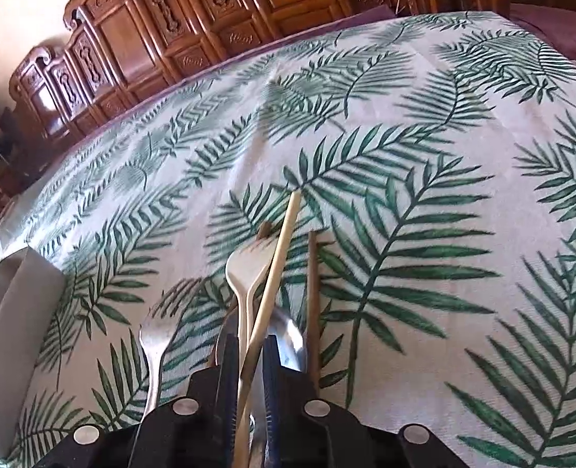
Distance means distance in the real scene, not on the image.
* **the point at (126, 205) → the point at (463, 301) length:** 31 centimetres
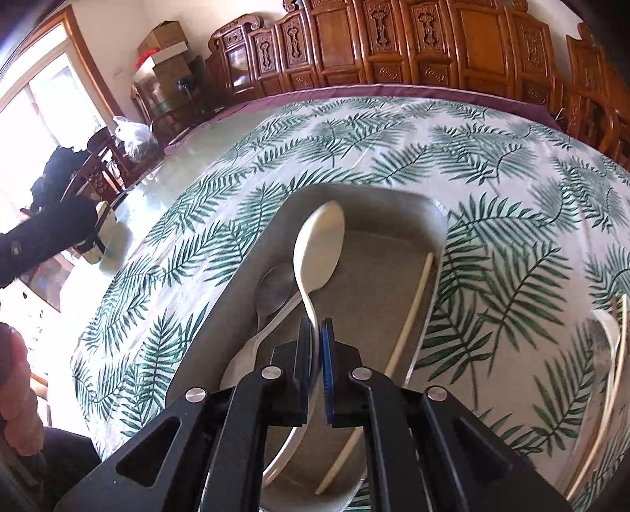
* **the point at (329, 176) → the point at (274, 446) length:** 29 centimetres
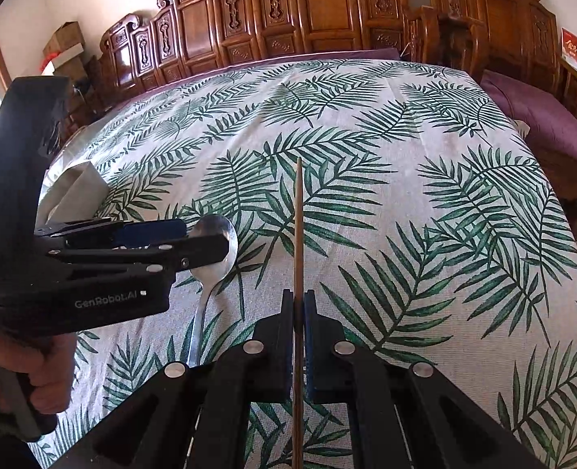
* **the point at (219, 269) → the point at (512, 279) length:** 20 centimetres
